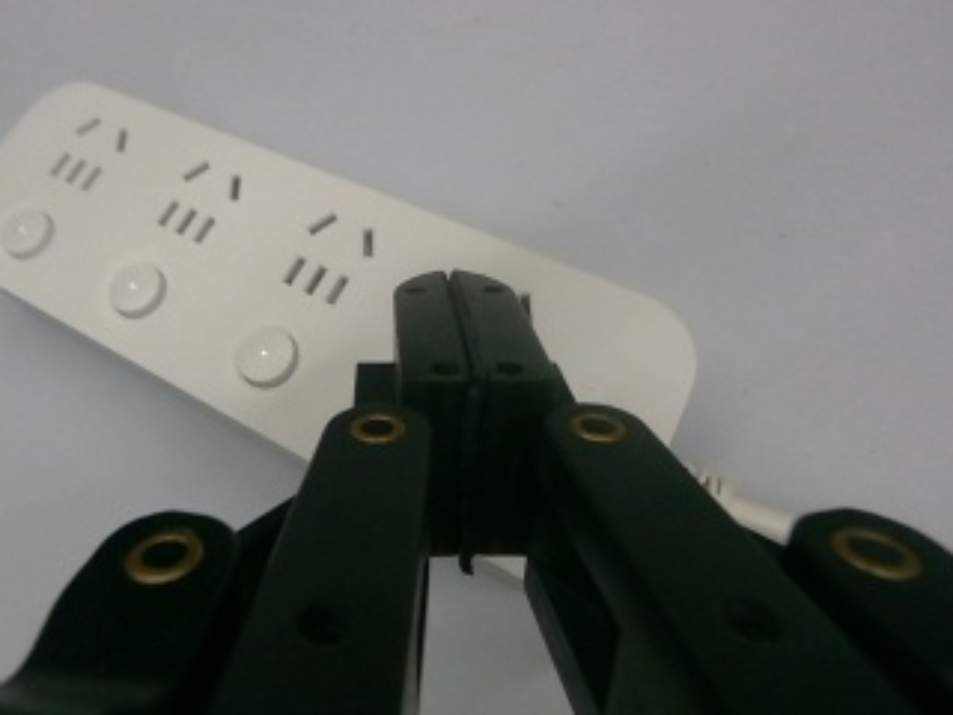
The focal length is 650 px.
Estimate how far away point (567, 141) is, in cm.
19.5
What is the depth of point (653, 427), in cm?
12.9
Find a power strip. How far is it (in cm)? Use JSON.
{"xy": [218, 260], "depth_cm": 16.4}
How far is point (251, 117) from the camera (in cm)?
22.1
